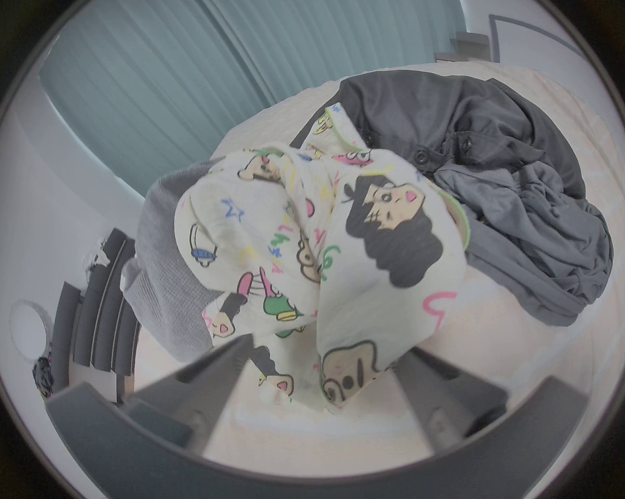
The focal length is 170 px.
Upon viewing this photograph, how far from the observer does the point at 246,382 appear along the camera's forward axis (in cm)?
12.2

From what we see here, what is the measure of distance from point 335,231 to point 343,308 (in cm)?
4.3

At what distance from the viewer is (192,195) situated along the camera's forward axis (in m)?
0.110

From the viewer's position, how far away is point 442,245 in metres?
0.068

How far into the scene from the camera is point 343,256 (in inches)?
3.60

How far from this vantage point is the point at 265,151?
0.135 m

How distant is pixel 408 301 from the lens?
0.069 metres

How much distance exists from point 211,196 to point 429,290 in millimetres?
147

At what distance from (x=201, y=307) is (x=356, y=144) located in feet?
0.679

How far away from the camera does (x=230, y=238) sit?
11.4 cm

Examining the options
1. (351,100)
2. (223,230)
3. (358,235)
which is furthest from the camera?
(351,100)

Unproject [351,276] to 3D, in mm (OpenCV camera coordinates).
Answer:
(21, 14, 87)

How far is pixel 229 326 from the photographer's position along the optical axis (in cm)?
11.6

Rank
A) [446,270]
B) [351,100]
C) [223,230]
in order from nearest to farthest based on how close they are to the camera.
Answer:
[446,270] → [223,230] → [351,100]

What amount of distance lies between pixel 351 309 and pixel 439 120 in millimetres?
188

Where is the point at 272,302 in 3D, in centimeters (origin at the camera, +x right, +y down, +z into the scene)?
(-3.1, 4.2, 12.7)

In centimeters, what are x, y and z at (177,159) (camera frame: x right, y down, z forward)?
(-120.6, -80.6, 113.8)

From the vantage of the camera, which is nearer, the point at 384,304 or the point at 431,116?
the point at 384,304

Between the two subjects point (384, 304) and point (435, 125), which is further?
point (435, 125)

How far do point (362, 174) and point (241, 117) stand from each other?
1.405 metres

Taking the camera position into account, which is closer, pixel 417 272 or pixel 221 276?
pixel 417 272

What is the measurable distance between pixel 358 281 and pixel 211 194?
0.117 metres

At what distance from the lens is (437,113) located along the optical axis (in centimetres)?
11.2
